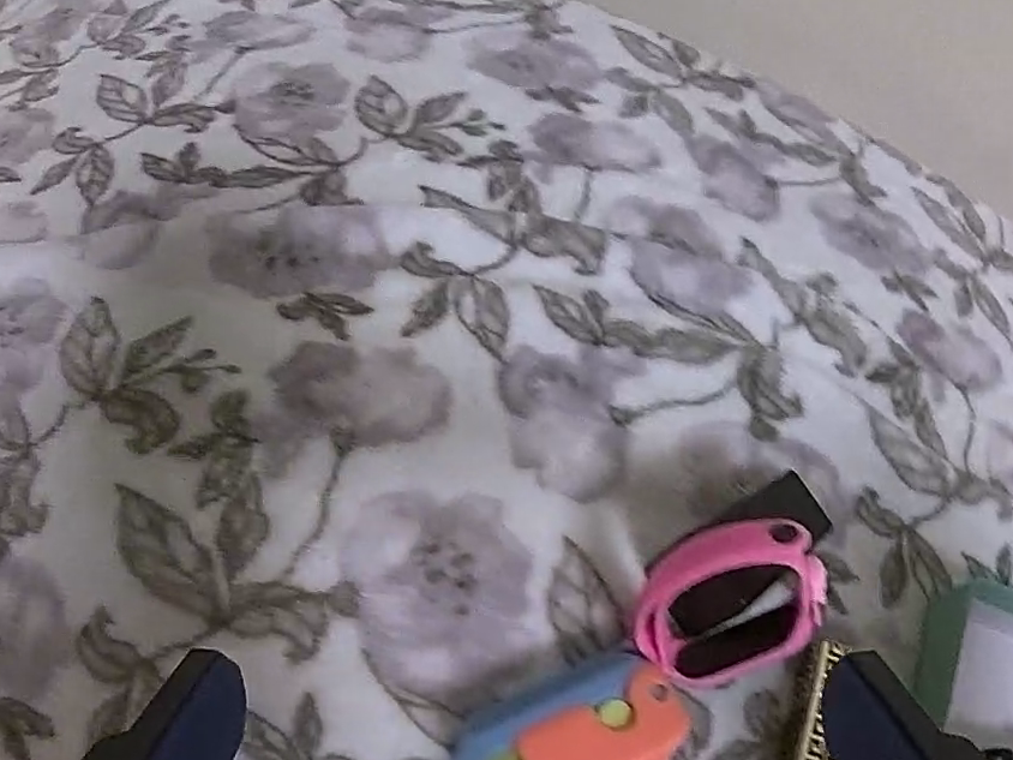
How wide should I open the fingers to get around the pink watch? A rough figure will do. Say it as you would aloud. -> Six centimetres.
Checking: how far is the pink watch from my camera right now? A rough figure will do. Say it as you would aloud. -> Twenty-one centimetres.
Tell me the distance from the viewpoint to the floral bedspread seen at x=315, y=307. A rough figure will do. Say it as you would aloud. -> Twenty-eight centimetres.
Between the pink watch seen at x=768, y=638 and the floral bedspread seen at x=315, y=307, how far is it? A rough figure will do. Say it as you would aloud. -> Twenty-one centimetres.
